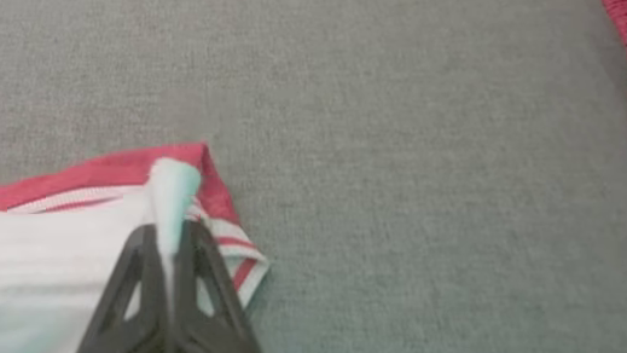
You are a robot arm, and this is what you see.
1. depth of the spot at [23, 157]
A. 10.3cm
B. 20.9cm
B
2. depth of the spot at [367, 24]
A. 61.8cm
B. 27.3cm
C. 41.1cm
B
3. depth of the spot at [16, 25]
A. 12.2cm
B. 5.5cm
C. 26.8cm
C
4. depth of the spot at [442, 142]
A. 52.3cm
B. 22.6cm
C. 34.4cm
B
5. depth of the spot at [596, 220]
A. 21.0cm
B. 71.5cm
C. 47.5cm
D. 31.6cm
A
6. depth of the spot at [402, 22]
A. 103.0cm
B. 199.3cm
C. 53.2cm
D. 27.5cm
D
